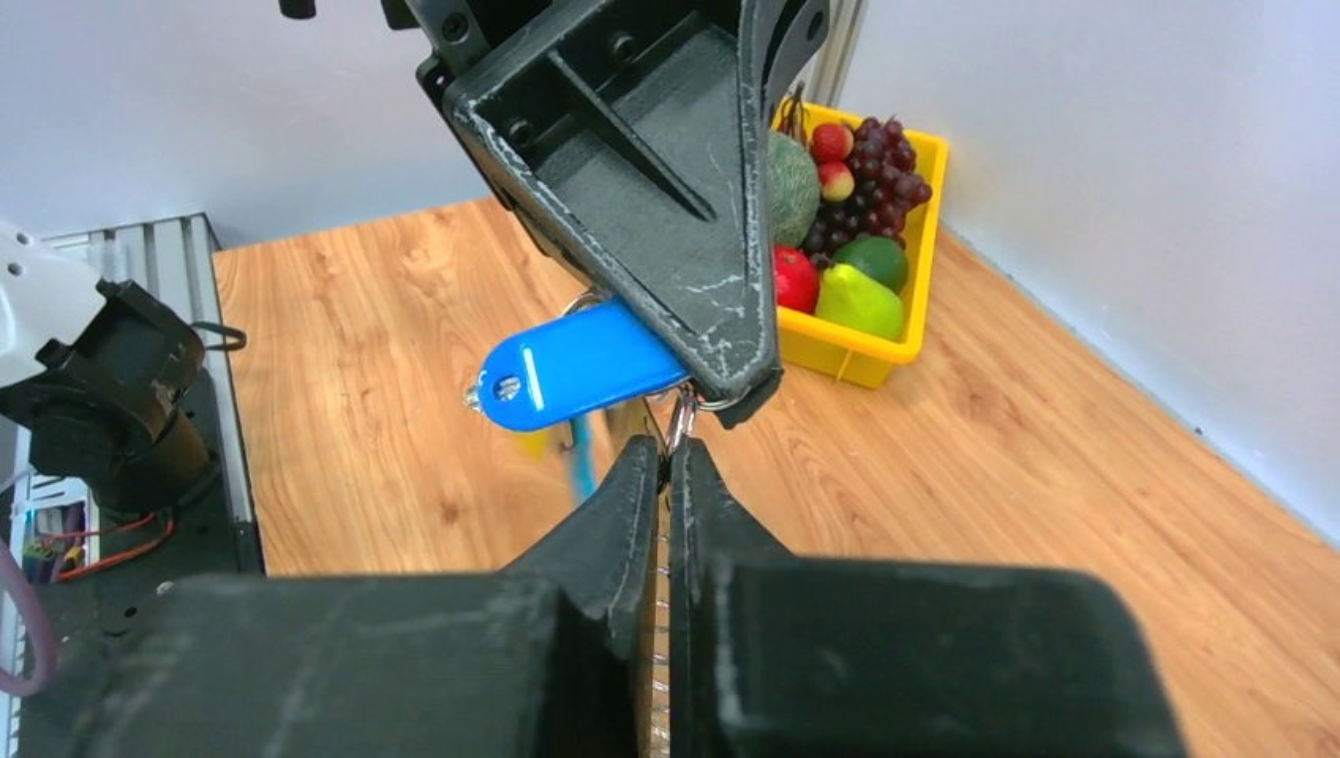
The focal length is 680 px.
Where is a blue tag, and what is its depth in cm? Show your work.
Position in the image: (588, 362)
Edge pixels: (477, 396), (657, 338)
Apparent size = sqrt((657 - 477)^2 + (396 - 338)^2) = 189 px
Physical size: about 3.8 cm
Distance = focal length * physical size / apparent size = 680 * 3.8 / 189 = 13.7 cm
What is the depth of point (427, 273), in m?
0.620
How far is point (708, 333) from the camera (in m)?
0.128
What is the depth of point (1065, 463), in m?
0.548
